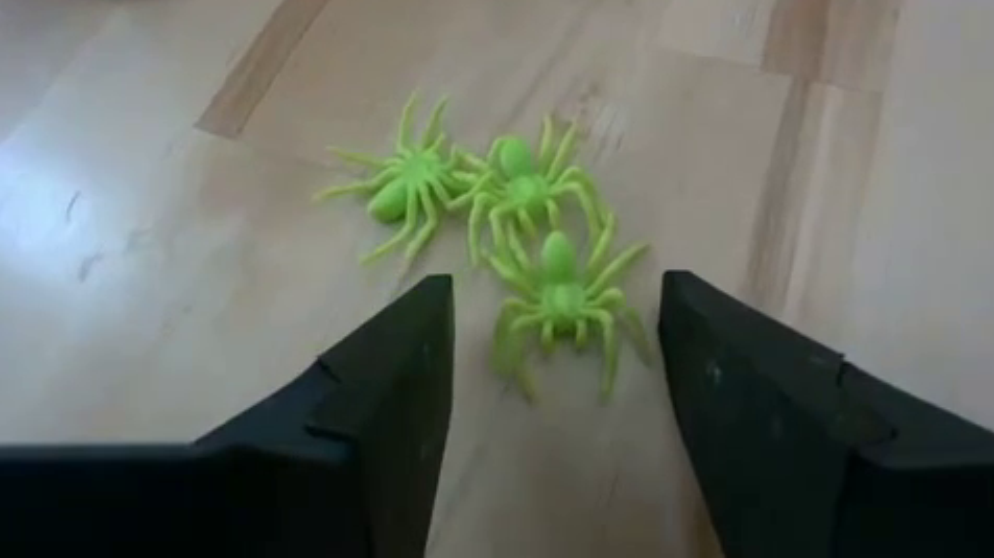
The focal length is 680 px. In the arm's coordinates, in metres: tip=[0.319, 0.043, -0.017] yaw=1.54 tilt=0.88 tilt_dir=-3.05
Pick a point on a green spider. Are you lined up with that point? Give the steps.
Green spider: at (416, 182)
Where the gripper would land if lowered vertically: (561, 306)
Gap right in the image ≈ -0.024 m
Gap up in the image ≈ 0.021 m
Image right, in the arm's axes = (cos(yaw), sin(yaw)) = (cos(1.54), sin(1.54)) = (0.031, 1.000)
Image up, in the arm's axes = (-sin(yaw), cos(yaw)) = (-1.000, 0.031)
Move = gap right × image right + gap up × image up = -0.024 × (0.031, 1.000) + 0.021 × (-1.000, 0.031) = (-0.022, -0.023) m
New position = tip + move = (0.319, 0.043) + (-0.022, -0.023) = (0.297, 0.020) m
Distance to move = √((-0.022)² + (-0.023)²) = 0.032 m
Lined up (within 0.02 m)? 0.032 ≥ 0.02, so no
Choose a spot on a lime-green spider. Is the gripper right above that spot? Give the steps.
Lime-green spider: at (518, 182)
Where the gripper would land if lowered vertically: (561, 306)
Gap right in the image ≈ -0.006 m
Gap up in the image ≈ 0.020 m
Image right, in the arm's axes = (cos(yaw), sin(yaw)) = (cos(1.54), sin(1.54)) = (0.031, 1.000)
Image up, in the arm's axes = (-sin(yaw), cos(yaw)) = (-1.000, 0.031)
Move = gap right × image right + gap up × image up = -0.006 × (0.031, 1.000) + 0.020 × (-1.000, 0.031) = (-0.020, -0.005) m
New position = tip + move = (0.319, 0.043) + (-0.020, -0.005) = (0.299, 0.038) m
Distance to move = √((-0.020)² + (-0.005)²) = 0.021 m
Lined up (within 0.02 m)? 0.021 ≥ 0.02, so no
